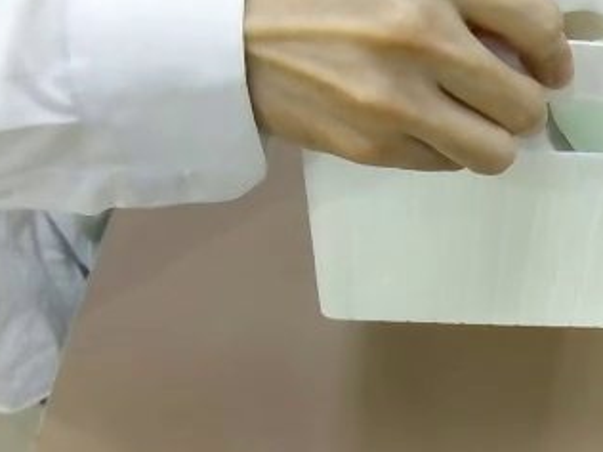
As the crow flies, the spot at (308, 111) to the basket @ (588, 229) is 0.145 meters.
In camera coordinates, the basket @ (588, 229) has a depth of 0.288 meters.
Seen from the camera, the spot at (117, 14) lies at a depth of 0.228 meters.
The Euclidean distance from the spot at (67, 399) to the spot at (239, 222) measures 0.217 meters.
